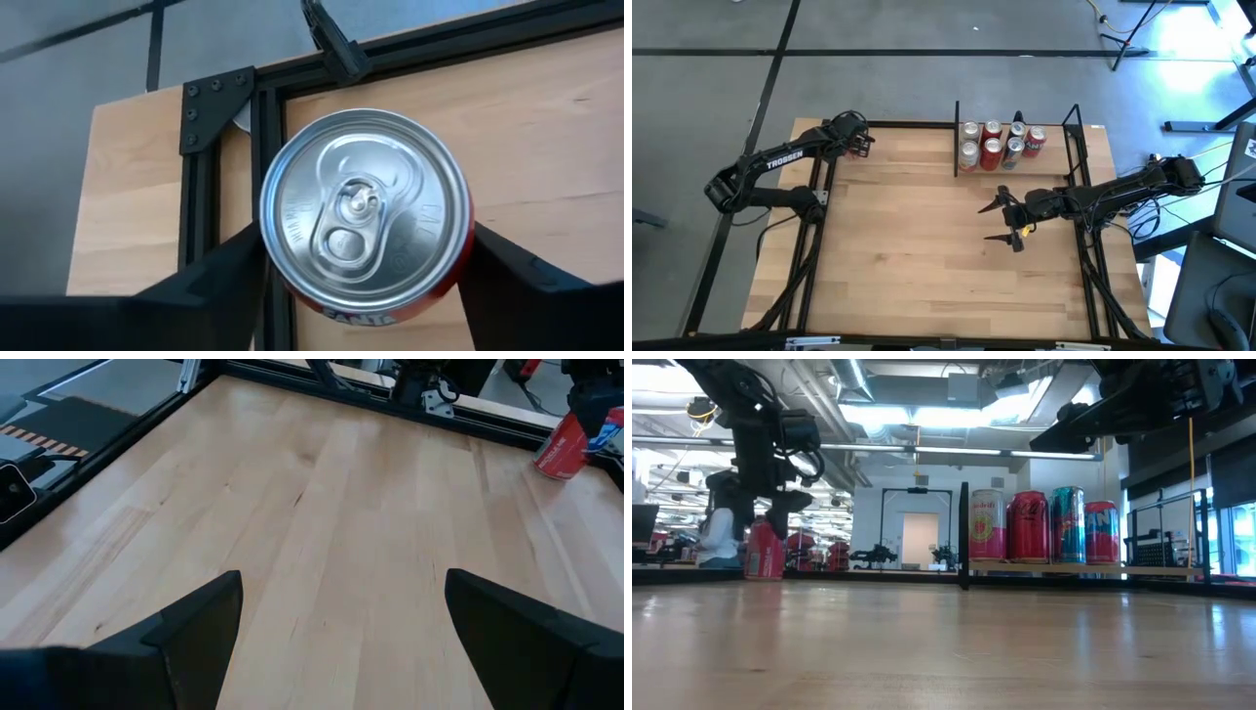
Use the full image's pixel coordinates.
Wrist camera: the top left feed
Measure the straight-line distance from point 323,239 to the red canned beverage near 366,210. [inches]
0.5 in.

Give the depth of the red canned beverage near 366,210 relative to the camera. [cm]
8.4 cm.

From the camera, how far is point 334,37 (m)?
0.210 m.

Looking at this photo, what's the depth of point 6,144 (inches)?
50.7 in.

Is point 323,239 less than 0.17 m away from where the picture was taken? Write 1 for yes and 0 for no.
1

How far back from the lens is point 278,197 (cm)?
9.0 cm.

